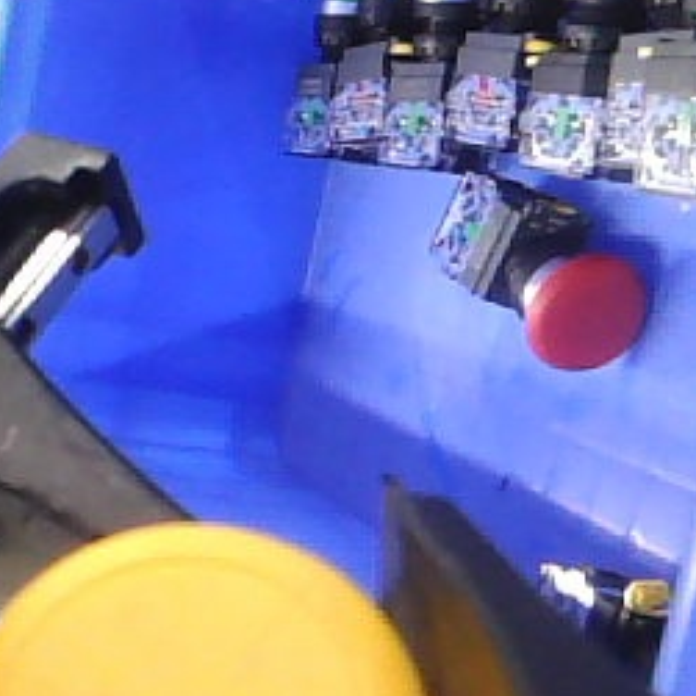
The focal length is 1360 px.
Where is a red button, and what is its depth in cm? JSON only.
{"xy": [586, 311], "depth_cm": 40.9}
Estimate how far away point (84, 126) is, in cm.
55.9
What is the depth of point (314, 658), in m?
0.10
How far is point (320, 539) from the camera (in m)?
0.52
